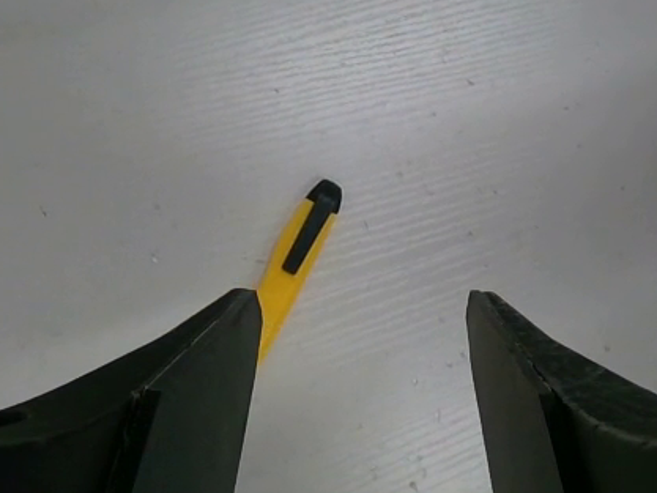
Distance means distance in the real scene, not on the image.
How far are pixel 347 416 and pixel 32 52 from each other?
181mm

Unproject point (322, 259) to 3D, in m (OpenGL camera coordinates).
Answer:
(-0.002, -0.005, -0.247)

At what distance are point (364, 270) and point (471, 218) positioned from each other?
5.1 centimetres

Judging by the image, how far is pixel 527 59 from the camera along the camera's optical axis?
0.257 meters

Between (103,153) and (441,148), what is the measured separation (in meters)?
0.131

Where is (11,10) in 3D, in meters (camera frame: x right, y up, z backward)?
(-0.113, 0.085, -0.230)

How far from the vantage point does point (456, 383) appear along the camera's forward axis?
0.838 feet

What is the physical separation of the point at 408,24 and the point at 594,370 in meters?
0.194

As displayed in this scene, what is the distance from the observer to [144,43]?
0.775ft

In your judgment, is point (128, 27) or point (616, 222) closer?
point (128, 27)

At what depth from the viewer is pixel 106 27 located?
0.234 m

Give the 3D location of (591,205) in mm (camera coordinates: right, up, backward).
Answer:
(116, 18, -262)

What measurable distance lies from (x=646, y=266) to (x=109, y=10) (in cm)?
24.7

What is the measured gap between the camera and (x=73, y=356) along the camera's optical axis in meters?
0.235

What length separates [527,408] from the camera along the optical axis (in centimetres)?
8.5

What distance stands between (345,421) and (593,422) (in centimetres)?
19.3

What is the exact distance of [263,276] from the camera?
0.792 feet

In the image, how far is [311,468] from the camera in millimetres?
248

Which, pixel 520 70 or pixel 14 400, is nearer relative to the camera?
pixel 14 400

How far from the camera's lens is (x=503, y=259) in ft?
0.844
